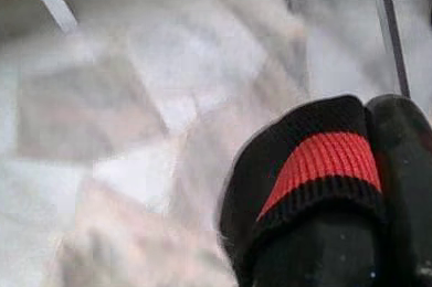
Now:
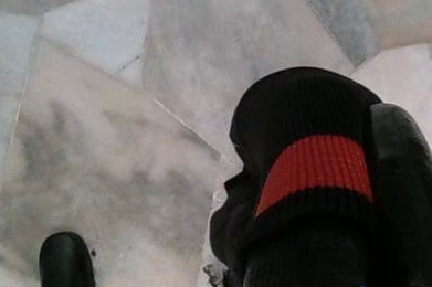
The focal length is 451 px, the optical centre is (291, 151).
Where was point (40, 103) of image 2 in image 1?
[81, 233]
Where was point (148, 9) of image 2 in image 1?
[178, 156]
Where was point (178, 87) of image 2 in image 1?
[200, 216]
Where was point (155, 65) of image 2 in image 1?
[181, 199]
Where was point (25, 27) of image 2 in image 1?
[77, 173]
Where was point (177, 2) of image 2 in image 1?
[201, 150]
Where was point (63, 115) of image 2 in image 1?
[100, 243]
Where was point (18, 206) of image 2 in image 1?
out of view
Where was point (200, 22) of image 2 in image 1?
[219, 164]
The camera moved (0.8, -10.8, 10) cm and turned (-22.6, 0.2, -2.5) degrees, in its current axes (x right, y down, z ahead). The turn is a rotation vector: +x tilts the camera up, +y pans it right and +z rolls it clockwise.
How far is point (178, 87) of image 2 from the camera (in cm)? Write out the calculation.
In image 1: (200, 216)
Lens distortion: small
Without the rotation = (200, 216) rotated by (22.6, -0.2, 2.5) degrees = (197, 31)
Disparity in y = 31 - 87 = -56 px
Pixels from centre = 31 - 151 = -120 px
Depth = (focal length × move down - pixels from centre × move ahead) / disparity = (451 × (-10.8) - (-120) × 10) / (-56) = (-4870.8 - (-1200)) / (-56) = -3670.8 / (-56) = 65.5 cm
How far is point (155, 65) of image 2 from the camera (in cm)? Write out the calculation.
In image 1: (181, 199)
Lens distortion: small
Without the rotation = (181, 199) rotated by (22.6, -0.2, 2.5) degrees = (177, 12)
Disparity in y = 12 - 65 = -53 px
Pixels from centre = 12 - 151 = -139 px
Depth = (focal length × move down - pixels from centre × move ahead) / disparity = (451 × (-10.8) - (-139) × 10) / (-53) = (-4870.8 - (-1390)) / (-53) = -3480.8 / (-53) = 65.7 cm
